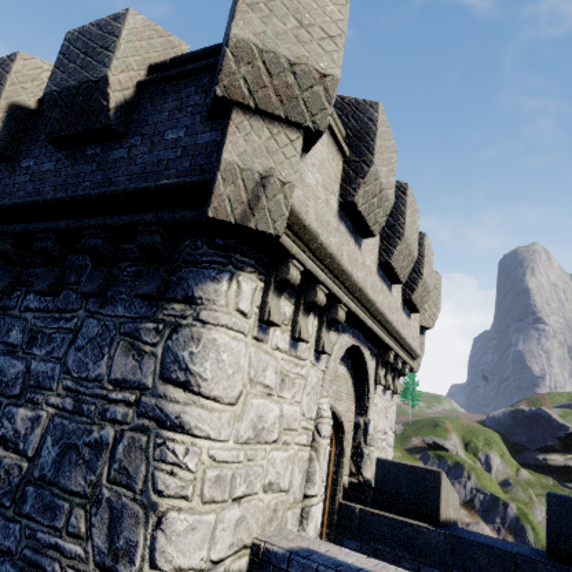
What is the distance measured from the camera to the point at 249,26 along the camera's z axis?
4.83 metres

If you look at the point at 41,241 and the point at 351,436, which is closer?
the point at 41,241

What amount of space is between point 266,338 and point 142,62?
4.29m

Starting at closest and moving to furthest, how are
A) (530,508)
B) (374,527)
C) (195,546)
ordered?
1. (195,546)
2. (374,527)
3. (530,508)

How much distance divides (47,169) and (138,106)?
177 centimetres

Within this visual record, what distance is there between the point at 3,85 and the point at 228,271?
17.0 ft

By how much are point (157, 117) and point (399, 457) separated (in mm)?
59694

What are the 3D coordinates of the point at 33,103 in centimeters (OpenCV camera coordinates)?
(-430, -312, 725)

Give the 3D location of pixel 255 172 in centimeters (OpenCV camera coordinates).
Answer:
(-35, -127, 485)

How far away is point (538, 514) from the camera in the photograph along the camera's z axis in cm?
5483

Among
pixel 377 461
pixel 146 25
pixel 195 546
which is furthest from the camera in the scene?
pixel 377 461

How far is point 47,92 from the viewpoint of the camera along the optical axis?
6152 mm

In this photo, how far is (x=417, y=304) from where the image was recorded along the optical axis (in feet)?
37.8

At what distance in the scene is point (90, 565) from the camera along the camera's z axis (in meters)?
4.56

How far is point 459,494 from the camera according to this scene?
52.9 metres

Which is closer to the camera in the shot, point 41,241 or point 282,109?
point 282,109

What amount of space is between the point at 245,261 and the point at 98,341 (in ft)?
7.09

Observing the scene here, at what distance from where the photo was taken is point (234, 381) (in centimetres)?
511

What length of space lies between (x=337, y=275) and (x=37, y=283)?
4.45m

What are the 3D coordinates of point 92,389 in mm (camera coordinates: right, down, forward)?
(-2380, 1264, 5322)

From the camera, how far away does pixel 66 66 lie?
614cm

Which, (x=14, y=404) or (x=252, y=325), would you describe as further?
(x=14, y=404)

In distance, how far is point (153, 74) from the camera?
621 centimetres
